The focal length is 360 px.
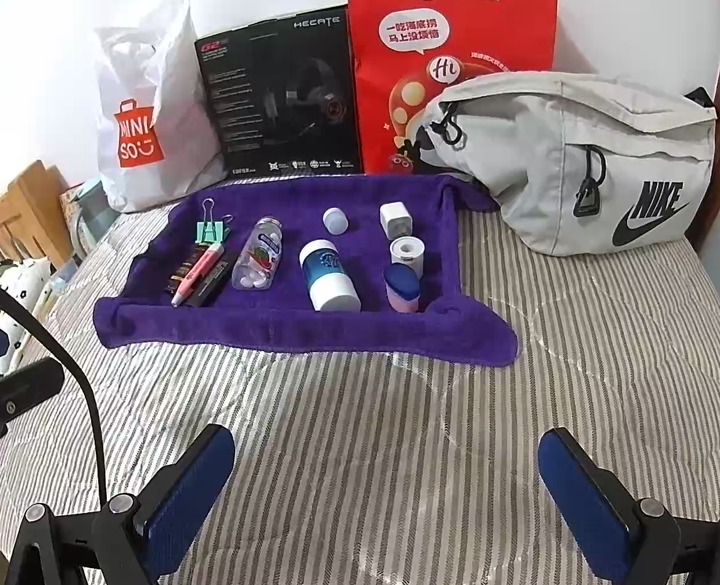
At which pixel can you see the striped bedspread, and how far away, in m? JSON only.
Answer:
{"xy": [583, 372], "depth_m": 0.239}

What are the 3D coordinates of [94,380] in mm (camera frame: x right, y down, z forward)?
(-282, 83, 292)

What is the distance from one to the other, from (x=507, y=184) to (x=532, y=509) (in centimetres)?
28.3

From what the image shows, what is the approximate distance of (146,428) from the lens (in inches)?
9.85

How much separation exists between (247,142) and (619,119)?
1.525ft

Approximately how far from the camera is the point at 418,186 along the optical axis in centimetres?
38.5

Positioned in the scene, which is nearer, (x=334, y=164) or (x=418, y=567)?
(x=418, y=567)

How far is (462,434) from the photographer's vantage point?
0.729 ft

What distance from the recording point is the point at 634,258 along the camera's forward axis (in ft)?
1.05

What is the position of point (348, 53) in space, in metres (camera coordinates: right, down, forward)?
(-0.019, -0.283, 0.355)

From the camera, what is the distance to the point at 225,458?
10.2 cm

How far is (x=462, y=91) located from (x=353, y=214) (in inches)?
7.17

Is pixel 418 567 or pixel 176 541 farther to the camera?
pixel 418 567

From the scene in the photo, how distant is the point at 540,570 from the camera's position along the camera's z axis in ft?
0.48

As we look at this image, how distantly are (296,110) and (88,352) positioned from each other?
0.39 meters

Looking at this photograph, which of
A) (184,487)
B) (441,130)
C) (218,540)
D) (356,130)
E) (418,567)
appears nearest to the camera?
(184,487)

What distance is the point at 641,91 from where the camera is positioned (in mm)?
265

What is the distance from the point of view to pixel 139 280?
0.34 meters
